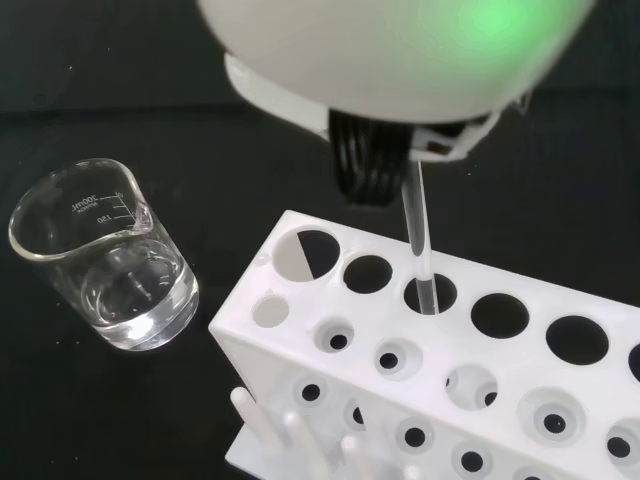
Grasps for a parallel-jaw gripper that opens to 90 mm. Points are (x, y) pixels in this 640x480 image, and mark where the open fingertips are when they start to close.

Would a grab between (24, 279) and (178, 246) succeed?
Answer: Yes

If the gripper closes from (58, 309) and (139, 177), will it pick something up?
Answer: Yes

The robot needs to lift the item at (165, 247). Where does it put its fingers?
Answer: [[22, 289], [167, 192]]

